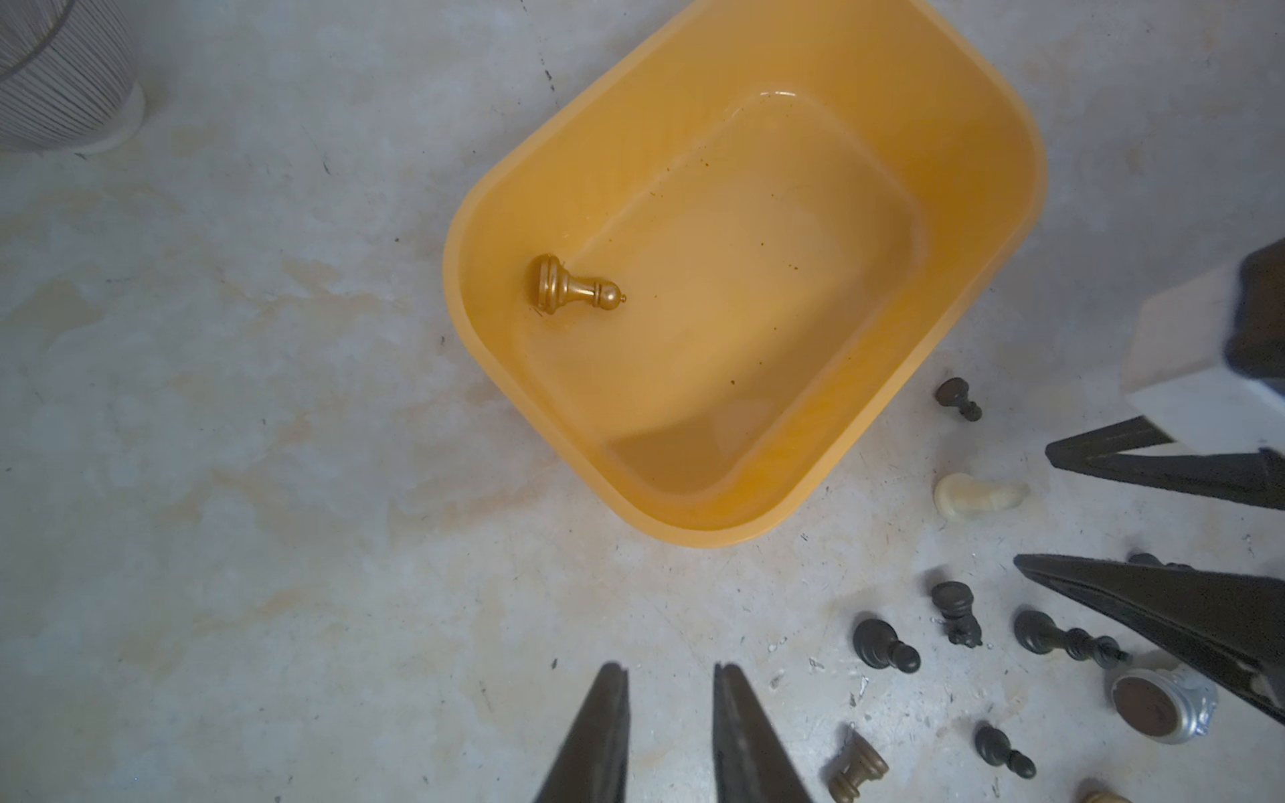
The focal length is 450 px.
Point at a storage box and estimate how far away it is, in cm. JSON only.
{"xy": [973, 180], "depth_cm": 21.9}
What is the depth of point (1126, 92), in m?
0.288
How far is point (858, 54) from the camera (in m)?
0.226
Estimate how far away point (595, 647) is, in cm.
20.5
